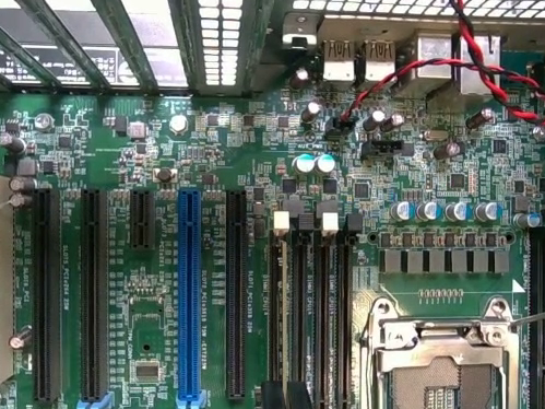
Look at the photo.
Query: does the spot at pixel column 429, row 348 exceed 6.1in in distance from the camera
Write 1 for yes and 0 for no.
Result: 1
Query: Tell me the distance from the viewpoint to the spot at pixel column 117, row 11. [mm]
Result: 123mm.
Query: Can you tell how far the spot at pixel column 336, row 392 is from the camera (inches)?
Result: 8in.
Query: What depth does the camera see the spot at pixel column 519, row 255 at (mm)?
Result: 208mm.
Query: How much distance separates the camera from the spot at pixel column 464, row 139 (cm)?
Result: 21cm.
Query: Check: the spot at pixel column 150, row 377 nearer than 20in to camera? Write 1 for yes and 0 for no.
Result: 1
